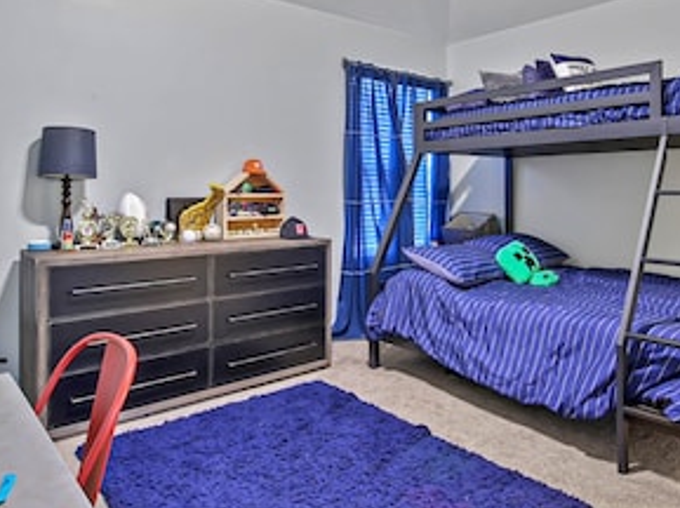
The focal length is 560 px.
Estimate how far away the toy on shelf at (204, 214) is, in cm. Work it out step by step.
Opposite edges: (179, 235), (226, 189)
Real size ≈ 38.3 cm
Size in pixels = √((226 − 179)² + (235 − 189)²) = 66 px
Depth = focal length × real size ÷ size in pixels = 560 × 38.3 ÷ 66 = 325.0 cm
